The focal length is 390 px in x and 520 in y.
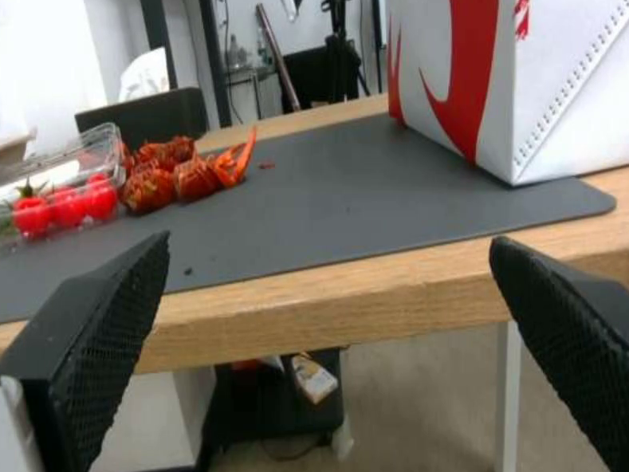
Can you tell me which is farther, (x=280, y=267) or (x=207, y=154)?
(x=207, y=154)

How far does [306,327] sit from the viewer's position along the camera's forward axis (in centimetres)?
18.7

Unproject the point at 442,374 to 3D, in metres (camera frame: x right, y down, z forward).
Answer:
(0.432, 0.354, 1.339)

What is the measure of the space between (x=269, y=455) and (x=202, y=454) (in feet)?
0.678

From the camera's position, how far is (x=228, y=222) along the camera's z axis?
0.977 feet

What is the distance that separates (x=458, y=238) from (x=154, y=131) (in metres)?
0.674

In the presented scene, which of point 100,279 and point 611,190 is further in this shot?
point 611,190

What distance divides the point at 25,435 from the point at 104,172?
0.414 metres

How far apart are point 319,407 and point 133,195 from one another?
3.208 ft

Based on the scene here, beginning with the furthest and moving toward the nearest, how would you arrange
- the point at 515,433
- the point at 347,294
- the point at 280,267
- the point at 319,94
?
1. the point at 319,94
2. the point at 515,433
3. the point at 280,267
4. the point at 347,294

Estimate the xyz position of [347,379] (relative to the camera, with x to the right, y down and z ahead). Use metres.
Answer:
(0.114, 0.384, 1.389)

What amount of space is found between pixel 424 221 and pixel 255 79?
1742 mm

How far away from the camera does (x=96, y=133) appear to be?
505mm

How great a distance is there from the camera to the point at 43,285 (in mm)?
260

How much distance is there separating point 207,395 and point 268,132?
2.840 feet

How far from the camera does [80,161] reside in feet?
1.581

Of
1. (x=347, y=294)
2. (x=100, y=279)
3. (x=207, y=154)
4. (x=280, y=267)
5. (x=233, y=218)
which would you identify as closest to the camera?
(x=100, y=279)

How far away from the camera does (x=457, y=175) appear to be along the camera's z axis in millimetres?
281

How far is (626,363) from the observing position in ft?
0.245

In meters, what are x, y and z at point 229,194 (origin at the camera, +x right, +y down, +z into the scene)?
(-0.080, -0.029, 0.358)

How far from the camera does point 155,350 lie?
19.5 centimetres

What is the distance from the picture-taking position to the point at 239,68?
5.911 ft

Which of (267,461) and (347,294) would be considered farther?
(267,461)
